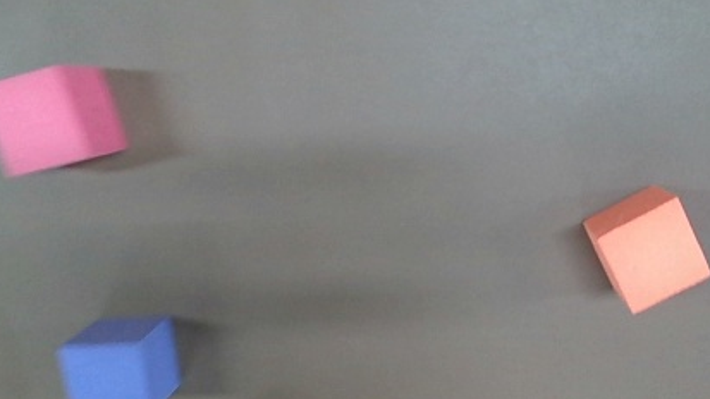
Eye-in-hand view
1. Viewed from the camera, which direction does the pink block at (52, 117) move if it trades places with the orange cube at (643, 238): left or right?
right
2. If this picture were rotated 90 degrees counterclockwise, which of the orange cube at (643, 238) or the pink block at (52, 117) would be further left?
the pink block
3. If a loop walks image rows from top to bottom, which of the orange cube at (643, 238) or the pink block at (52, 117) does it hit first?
the pink block
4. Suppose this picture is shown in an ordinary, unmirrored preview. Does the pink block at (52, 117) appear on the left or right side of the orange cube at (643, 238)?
left
